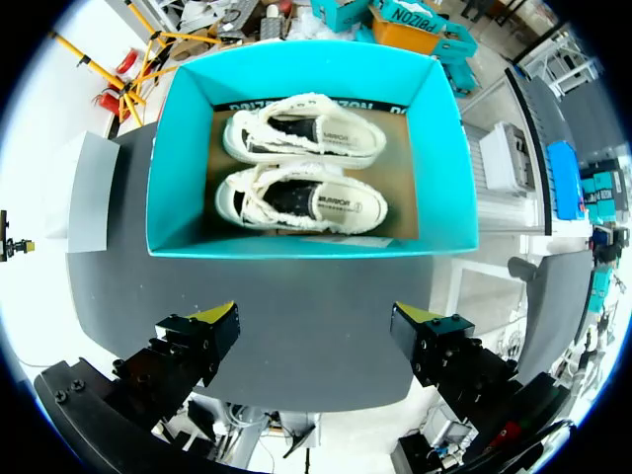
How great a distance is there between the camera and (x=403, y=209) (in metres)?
0.343

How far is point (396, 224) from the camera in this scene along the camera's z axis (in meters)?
0.343

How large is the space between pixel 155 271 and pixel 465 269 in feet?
4.620

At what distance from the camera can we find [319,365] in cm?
35.4

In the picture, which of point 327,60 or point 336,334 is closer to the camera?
point 327,60

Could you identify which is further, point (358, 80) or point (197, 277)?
point (197, 277)

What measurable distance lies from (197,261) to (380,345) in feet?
1.277

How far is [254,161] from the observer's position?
32.0 centimetres

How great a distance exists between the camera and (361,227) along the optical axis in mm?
299

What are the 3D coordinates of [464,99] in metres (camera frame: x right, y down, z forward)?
(1.078, -0.992, 0.998)

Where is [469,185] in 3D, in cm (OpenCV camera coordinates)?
(18.7, -6.1, 20.2)

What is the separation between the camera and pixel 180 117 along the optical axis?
8.93 inches

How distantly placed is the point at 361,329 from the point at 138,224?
527 millimetres

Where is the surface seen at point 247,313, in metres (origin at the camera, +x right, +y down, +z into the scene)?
(-0.128, 0.145, 0.350)

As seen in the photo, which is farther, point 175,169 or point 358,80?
point 358,80

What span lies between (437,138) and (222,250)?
333 mm

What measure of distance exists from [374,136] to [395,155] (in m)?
0.062

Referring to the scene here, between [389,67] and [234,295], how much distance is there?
18.34 inches

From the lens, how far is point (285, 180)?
0.300 m

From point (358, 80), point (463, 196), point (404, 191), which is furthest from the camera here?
point (404, 191)

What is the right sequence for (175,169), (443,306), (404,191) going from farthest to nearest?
(443,306) > (404,191) > (175,169)

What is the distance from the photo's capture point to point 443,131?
236mm

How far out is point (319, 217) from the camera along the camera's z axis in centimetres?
26.0
